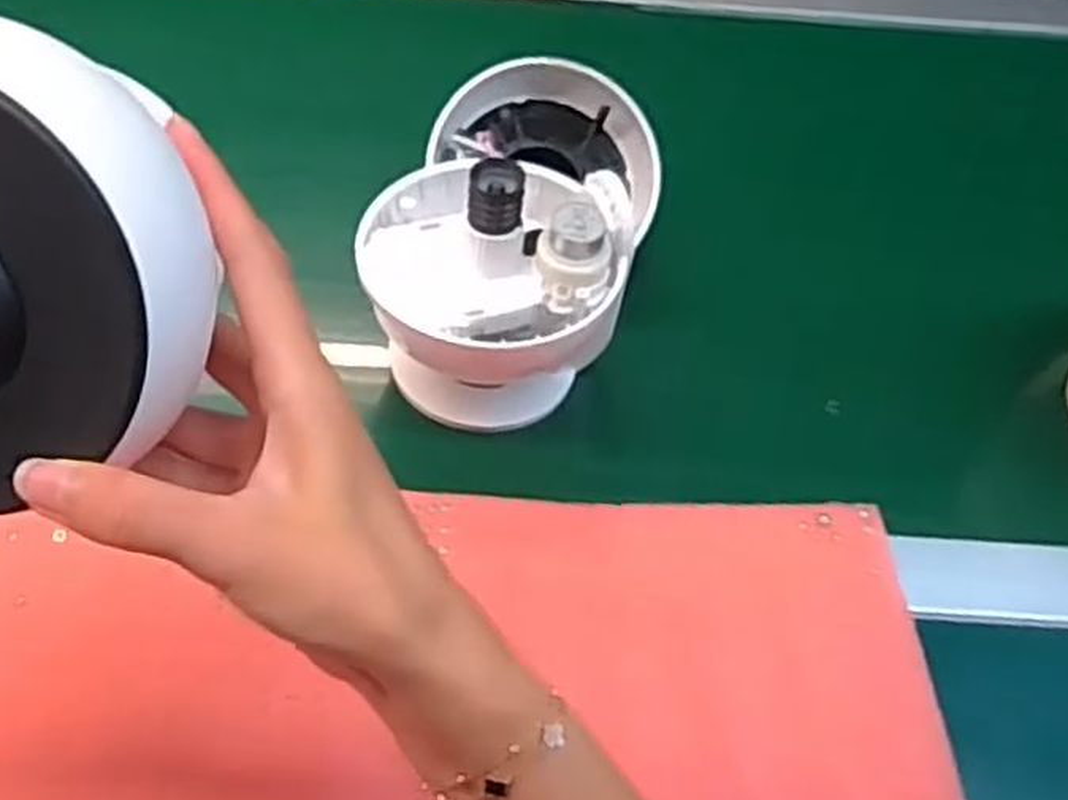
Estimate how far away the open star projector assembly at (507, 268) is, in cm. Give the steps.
Opposite edges: (507, 60), (507, 432)
True size ≈ 18.1 cm
Size in pixels = 432 − 60 = 372 px
Focal length ≈ 1020 px
Distance = focal length × true size ÷ size in pixels = 1020 × 18.1 ÷ 372 = 49.6 cm
